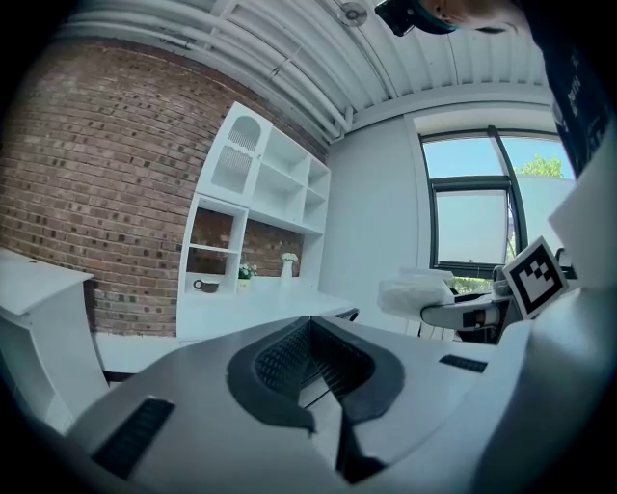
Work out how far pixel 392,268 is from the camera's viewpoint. roughly 111.2cm
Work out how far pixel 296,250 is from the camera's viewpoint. roughly 146.8cm
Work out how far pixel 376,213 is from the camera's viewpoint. roughly 126.4cm
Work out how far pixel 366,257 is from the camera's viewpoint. roughly 127.7cm
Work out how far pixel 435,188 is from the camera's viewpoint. roughly 112.3cm
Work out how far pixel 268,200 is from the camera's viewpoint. roughly 113.0cm
